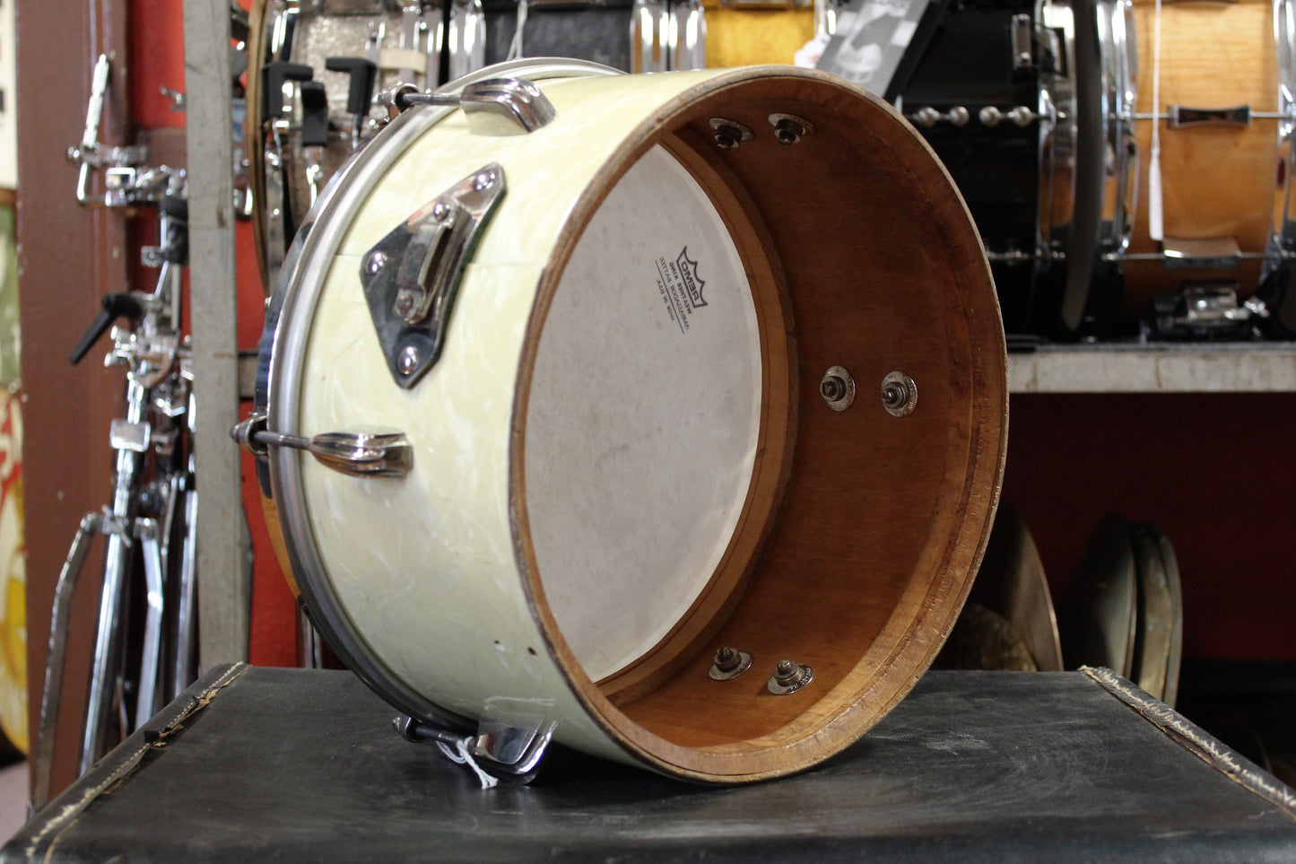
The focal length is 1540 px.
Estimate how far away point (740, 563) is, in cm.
93.9
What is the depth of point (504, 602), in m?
0.66
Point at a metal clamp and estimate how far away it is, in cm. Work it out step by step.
Position in the image: (425, 271)
Endpoints: (392, 375), (492, 162)
Span in the image = √((492 − 392)² + (375 − 162)²) = 235 px
Physical span ≈ 10.5 cm
Depth = focal length × physical span / span in the image = 1540 × 10.5 / 235 = 68.8 cm
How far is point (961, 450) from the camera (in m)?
0.86
